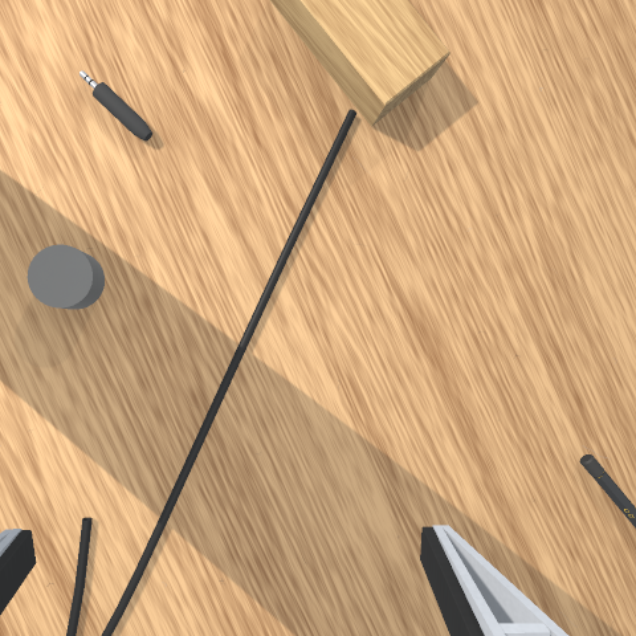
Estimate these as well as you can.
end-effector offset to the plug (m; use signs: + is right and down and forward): -0.080, -0.118, 0.209
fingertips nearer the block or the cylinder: cylinder
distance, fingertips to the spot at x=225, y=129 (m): 0.248
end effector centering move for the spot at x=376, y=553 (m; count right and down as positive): 0.069, 0.137
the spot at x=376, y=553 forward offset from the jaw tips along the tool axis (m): 0.167
